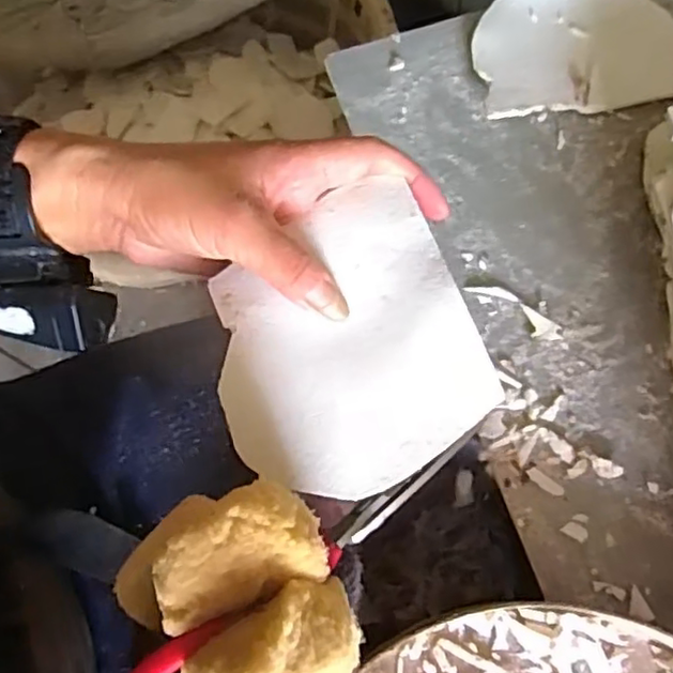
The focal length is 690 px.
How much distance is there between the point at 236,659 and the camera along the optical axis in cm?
21.0

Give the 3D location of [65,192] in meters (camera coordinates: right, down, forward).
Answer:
(-0.113, -0.059, 0.283)

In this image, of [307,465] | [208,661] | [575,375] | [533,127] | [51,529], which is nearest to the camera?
[208,661]

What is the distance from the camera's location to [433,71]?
51.4cm

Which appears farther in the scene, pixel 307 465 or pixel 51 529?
pixel 51 529

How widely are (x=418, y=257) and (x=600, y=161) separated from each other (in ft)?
0.816

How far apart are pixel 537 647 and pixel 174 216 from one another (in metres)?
0.293

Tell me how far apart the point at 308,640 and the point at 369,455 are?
83 mm

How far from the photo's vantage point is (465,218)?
473 millimetres

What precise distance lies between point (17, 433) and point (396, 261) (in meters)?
0.281

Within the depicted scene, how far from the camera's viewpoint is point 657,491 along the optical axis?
412mm

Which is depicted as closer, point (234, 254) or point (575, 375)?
point (234, 254)

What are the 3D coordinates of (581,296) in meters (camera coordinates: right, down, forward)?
(0.158, -0.025, 0.453)

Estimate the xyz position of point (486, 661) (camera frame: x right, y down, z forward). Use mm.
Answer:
(81, 179, 371)

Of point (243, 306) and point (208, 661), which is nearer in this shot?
point (208, 661)

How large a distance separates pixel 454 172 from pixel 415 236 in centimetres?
19.8

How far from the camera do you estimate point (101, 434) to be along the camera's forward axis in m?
0.433

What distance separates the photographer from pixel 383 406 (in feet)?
0.949

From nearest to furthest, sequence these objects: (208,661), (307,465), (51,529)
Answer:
1. (208,661)
2. (307,465)
3. (51,529)

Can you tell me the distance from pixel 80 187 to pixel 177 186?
0.042m

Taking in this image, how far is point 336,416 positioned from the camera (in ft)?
0.945

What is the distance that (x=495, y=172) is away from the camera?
19.03 inches

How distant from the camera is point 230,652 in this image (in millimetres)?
214
